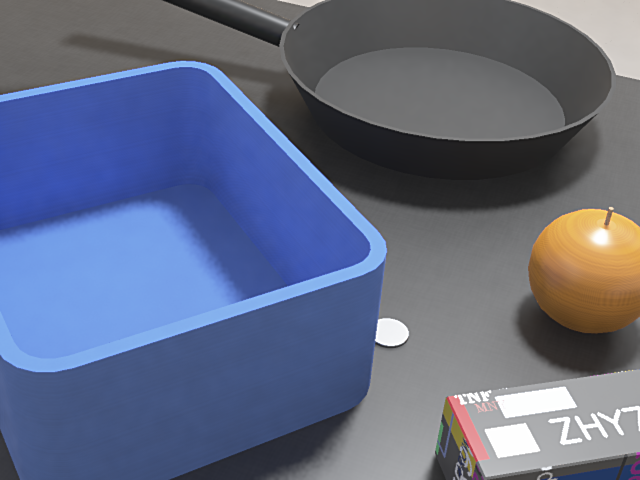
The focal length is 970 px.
Q: camera to the pan near <435, 79> distance pls
Give it in cm.
A: Its depth is about 74.9 cm.
Q: camera to the point at <175, 389> distance pls
Give it in cm.
A: Its depth is about 40.4 cm.
Q: camera to the coin near <391, 333> distance pls
Give it in cm.
A: Its depth is about 51.8 cm.
